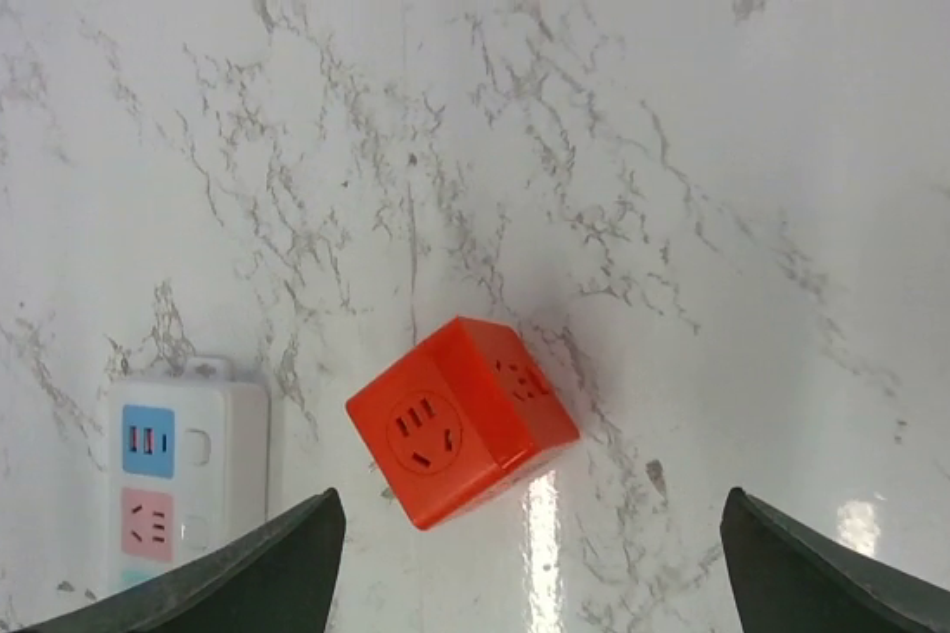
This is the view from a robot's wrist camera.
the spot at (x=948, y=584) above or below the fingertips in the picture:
below
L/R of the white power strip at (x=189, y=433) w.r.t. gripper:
left
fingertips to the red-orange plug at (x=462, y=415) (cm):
10.0
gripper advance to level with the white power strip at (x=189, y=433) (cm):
12.3
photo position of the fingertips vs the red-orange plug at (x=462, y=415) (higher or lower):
lower
